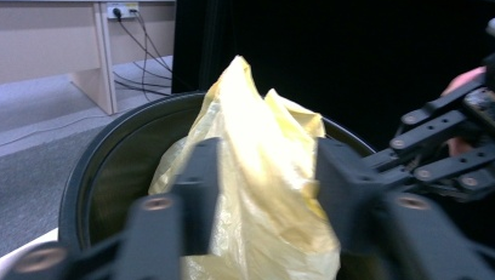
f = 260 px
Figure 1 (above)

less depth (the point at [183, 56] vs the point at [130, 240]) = the point at [130, 240]
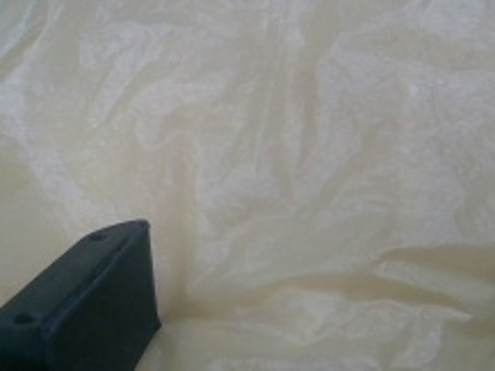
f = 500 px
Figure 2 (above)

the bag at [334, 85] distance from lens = 13.4 cm
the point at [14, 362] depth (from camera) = 6.4 cm
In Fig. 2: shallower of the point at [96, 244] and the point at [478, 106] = the point at [96, 244]
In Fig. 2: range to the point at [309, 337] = 9.0 cm
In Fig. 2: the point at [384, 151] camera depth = 10.9 cm
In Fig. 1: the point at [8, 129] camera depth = 141.4 cm
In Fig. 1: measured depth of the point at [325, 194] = 9.4 cm
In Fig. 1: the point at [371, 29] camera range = 95.5 cm
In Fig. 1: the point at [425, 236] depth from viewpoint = 5.4 cm
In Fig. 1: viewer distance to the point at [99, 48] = 142.2 cm
